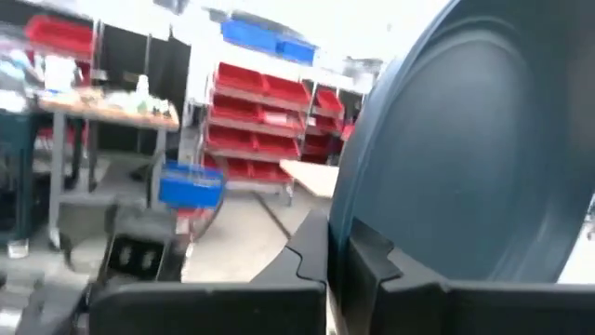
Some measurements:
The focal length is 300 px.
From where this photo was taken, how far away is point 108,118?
About 1772 mm.
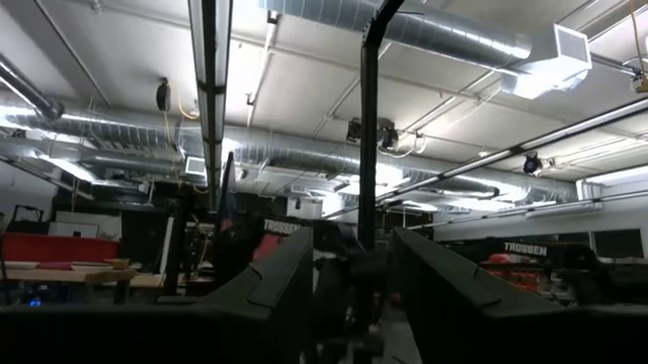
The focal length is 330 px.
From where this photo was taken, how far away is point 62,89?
About 3686 mm.
